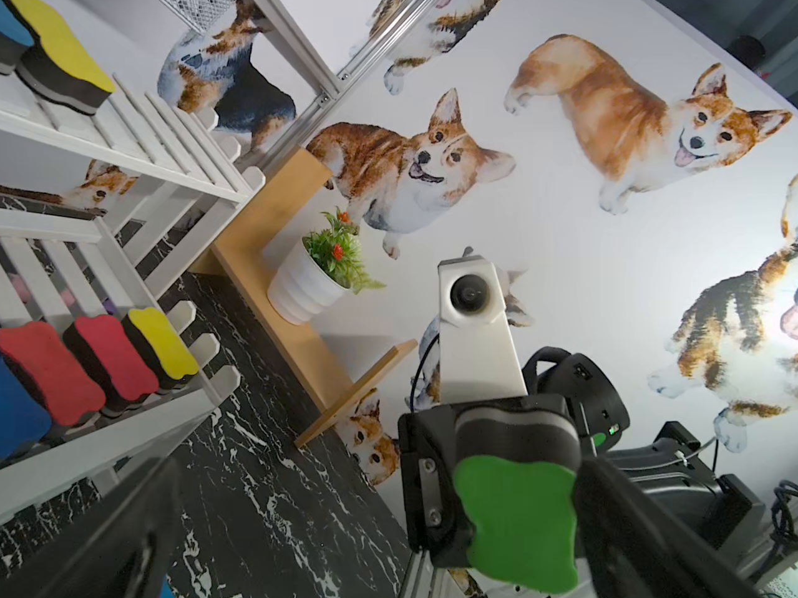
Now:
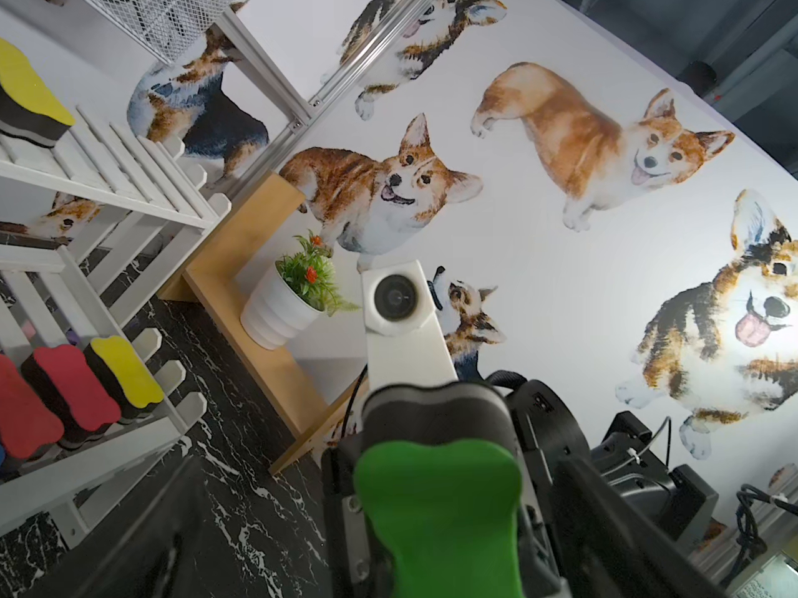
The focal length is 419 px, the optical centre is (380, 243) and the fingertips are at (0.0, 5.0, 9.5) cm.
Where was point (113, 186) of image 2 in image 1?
[152, 156]
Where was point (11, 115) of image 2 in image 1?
[54, 79]
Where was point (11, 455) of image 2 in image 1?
[57, 421]
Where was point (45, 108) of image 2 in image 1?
[86, 73]
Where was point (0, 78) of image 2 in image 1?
[42, 42]
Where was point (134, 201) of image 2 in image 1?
[172, 172]
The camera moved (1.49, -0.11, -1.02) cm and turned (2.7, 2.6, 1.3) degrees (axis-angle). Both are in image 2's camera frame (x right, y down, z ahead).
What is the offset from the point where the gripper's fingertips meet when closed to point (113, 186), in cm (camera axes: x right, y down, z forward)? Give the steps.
Match in image 1: (152, 156)
Lens distortion: small
Without the rotation = (152, 156) rotated by (-2.7, -2.6, -1.3) degrees = (127, 180)
Shift in x = 127 - 113 = 14 px
Pixels from centre = 127 - 380 = -253 px
Depth = (focal length * move right - pixels from centre * move ahead) / shift = (419 * 1.49 - (-253) * (-1.02)) / 14 = (624.31 - 258.06) / 14 = 366.25 / 14 = 26.2 cm
Right of the camera: about -16.7 cm
Down from the camera: about -3.3 cm
Offset = (right, down, depth) - fingertips = (-16.7, -3.3, 26.2) - (0.0, 5.0, 9.5) = (-16.7, -8.3, 16.7) cm
Between the fingers? no
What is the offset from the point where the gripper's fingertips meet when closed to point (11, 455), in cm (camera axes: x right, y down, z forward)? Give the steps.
Match in image 1: (57, 421)
Lens distortion: small
Without the rotation = (57, 421) rotated by (-2.7, -2.6, -1.3) degrees = (22, 460)
Shift in x = 22 - 11 = 11 px
Pixels from centre = 22 - 380 = -358 px
Depth = (focal length * move right - pixels from centre * move ahead) / shift = (419 * 1.49 - (-358) * (-1.02)) / 11 = (624.31 - 365.16) / 11 = 259.15 / 11 = 23.6 cm
Right of the camera: about -20.8 cm
Down from the camera: about 11.2 cm
Offset = (right, down, depth) - fingertips = (-20.8, 11.2, 23.6) - (0.0, 5.0, 9.5) = (-20.8, 6.2, 14.1) cm
Between the fingers? no
